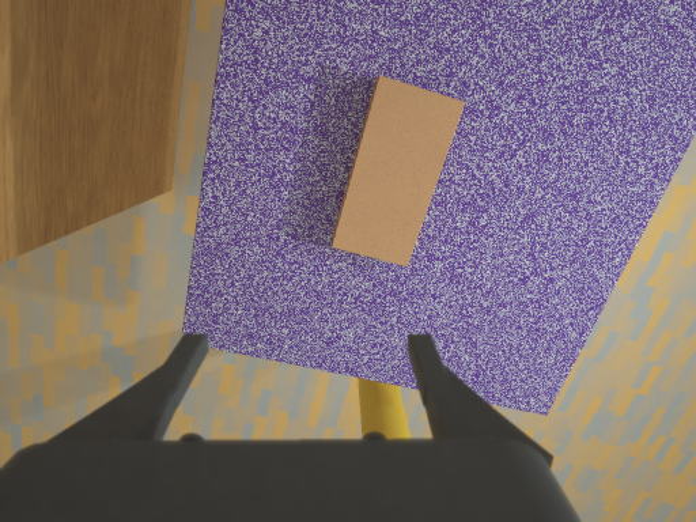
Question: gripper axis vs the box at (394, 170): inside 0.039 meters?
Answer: no

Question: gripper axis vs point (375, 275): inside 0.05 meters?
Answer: no

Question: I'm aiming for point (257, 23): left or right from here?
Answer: left

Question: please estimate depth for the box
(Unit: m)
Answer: 0.405 meters

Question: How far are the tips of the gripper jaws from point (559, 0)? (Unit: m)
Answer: 0.436 meters

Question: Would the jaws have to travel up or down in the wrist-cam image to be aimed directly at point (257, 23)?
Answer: up

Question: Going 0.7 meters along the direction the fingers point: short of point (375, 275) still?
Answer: no

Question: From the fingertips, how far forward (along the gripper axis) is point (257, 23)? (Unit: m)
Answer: 0.326 meters

